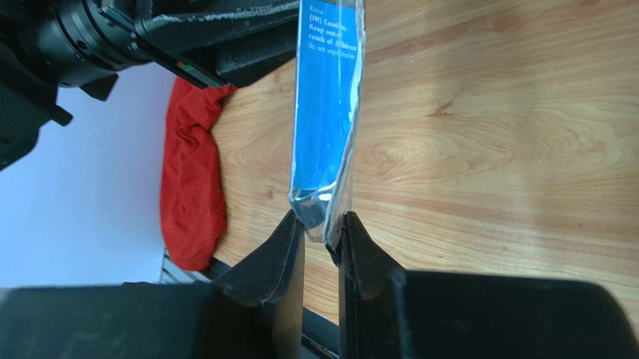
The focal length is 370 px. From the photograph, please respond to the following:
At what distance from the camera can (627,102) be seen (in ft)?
0.647

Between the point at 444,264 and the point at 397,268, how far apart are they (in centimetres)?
20.0

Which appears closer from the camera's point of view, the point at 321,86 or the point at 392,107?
the point at 321,86

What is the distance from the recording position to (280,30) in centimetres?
17.1

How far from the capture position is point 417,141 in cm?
30.4

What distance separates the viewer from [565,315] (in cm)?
3.2

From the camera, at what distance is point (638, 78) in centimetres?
19.5

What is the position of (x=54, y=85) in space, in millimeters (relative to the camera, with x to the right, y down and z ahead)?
(-172, -61, 235)

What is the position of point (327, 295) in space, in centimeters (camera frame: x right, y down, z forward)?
(0.8, 11.8, 37.0)

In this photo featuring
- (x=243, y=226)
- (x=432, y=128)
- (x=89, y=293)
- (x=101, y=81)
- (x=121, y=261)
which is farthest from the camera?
(x=121, y=261)

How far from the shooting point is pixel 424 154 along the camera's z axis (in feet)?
0.976

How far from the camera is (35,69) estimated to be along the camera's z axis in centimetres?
22.2

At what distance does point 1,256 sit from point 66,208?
0.123 m

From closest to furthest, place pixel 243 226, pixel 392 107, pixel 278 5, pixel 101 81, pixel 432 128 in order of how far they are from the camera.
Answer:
pixel 278 5 < pixel 101 81 < pixel 432 128 < pixel 392 107 < pixel 243 226

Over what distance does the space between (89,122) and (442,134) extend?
26.79 inches

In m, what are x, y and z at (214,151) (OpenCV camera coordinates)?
(-0.180, -0.048, 0.628)

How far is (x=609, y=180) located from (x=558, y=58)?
3.25 inches

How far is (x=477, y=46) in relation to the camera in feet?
0.894

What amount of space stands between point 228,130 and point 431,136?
40.1 cm

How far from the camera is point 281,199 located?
0.458 metres

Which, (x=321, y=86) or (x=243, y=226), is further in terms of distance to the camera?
(x=243, y=226)

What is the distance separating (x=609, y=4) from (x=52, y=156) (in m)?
0.801

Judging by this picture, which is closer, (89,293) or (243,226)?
(89,293)
